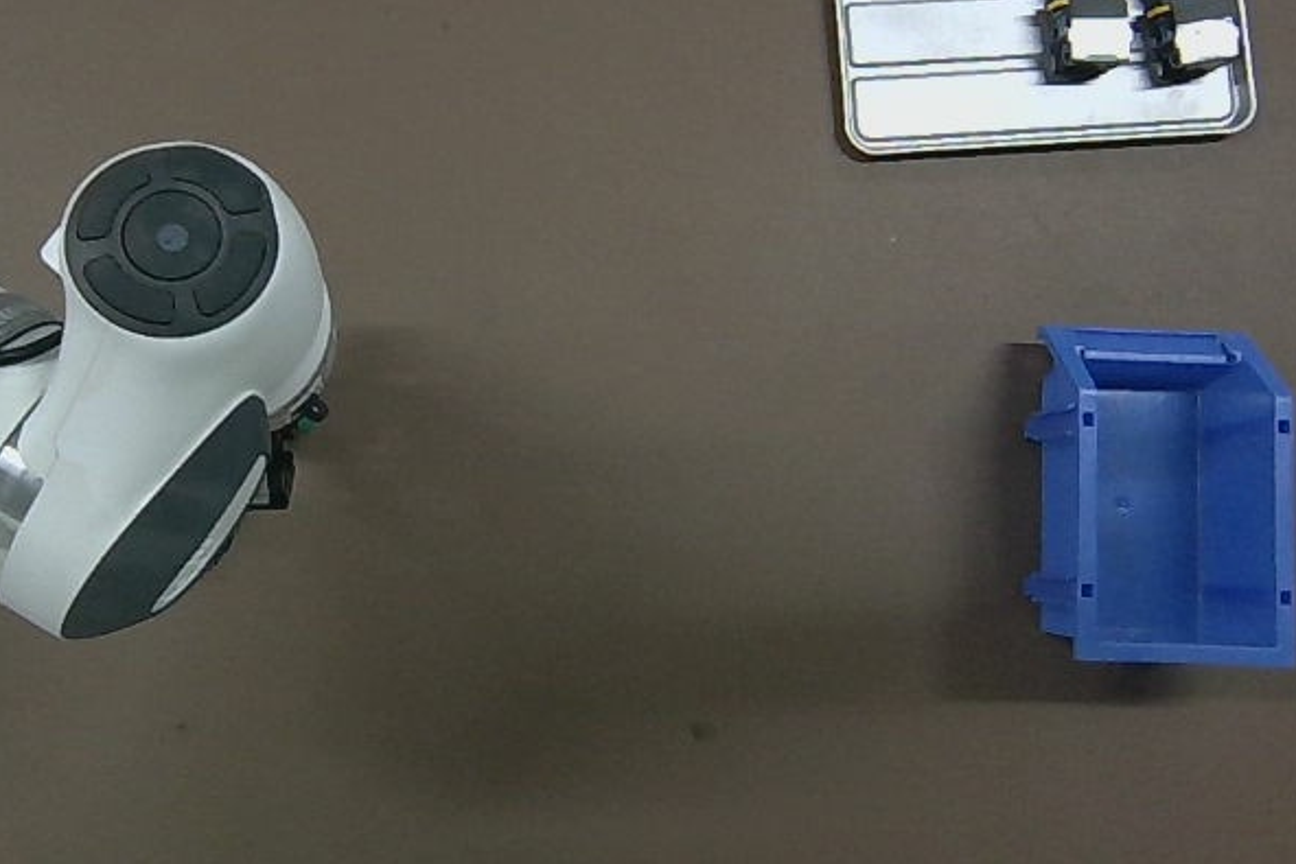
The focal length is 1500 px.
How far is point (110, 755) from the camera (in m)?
0.838
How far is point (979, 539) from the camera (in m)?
0.847
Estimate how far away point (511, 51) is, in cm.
87.3
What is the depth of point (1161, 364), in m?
0.815
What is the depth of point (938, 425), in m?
0.851
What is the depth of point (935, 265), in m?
0.856
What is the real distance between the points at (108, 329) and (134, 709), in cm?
42.0
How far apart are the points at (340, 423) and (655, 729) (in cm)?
24.7
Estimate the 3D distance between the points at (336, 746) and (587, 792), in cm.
14.3
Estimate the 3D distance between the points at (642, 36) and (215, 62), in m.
0.250
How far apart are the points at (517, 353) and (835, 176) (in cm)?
21.2
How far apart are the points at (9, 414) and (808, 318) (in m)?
0.502
